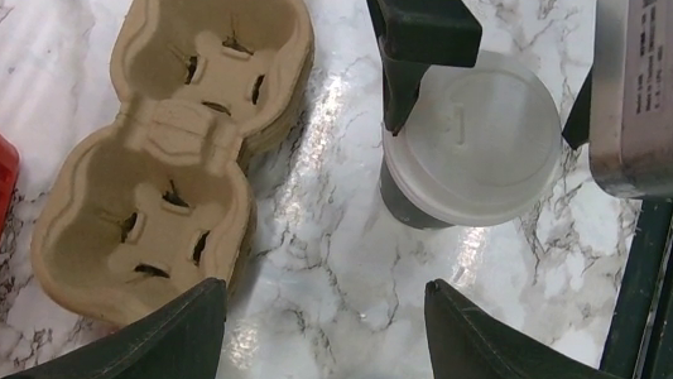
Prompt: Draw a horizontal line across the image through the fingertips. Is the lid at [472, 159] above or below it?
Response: In the image, the lid at [472, 159] is above the fingertips.

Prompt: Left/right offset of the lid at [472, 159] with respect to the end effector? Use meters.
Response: Maybe 0.065 meters to the right.

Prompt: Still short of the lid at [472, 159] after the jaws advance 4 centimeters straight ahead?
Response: yes

